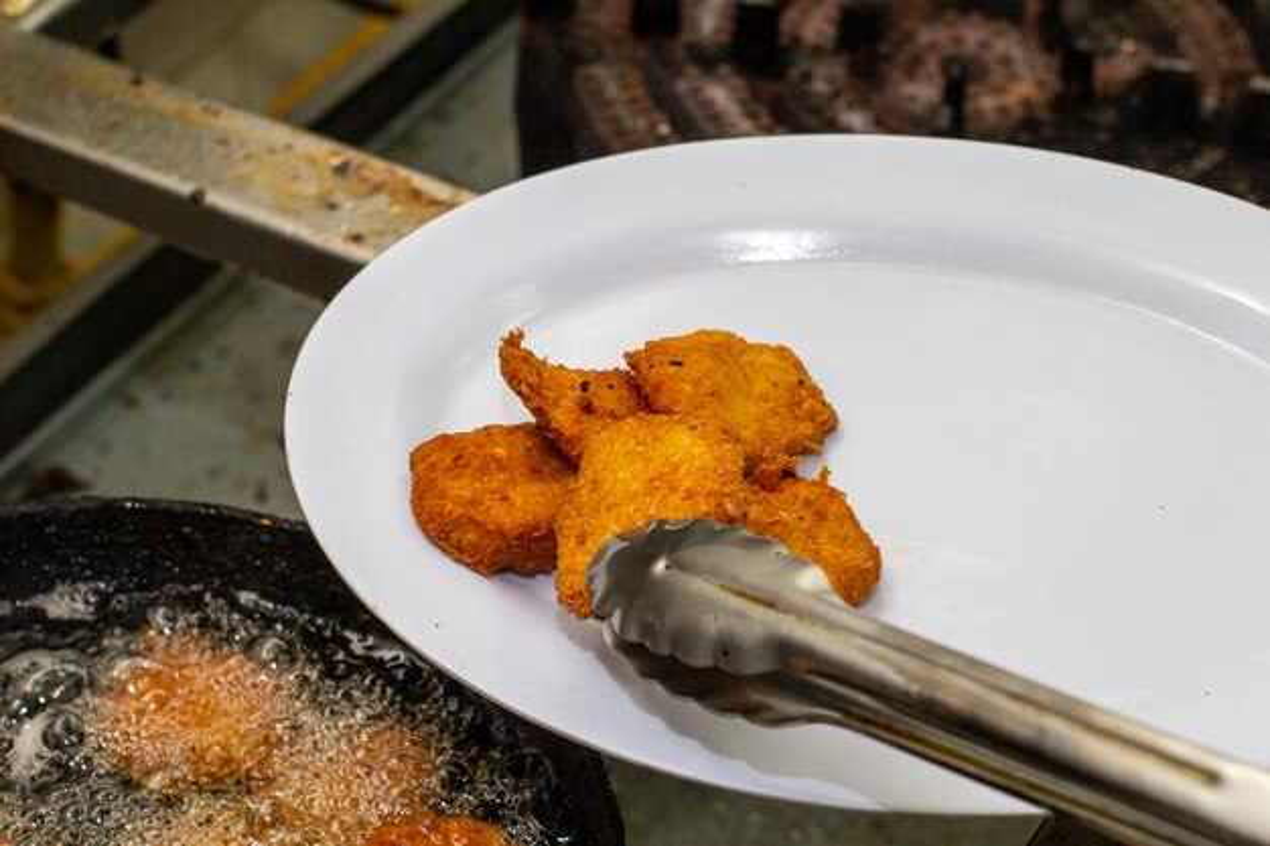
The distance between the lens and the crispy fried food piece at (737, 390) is 599 mm.
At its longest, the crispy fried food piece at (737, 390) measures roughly 55 mm.
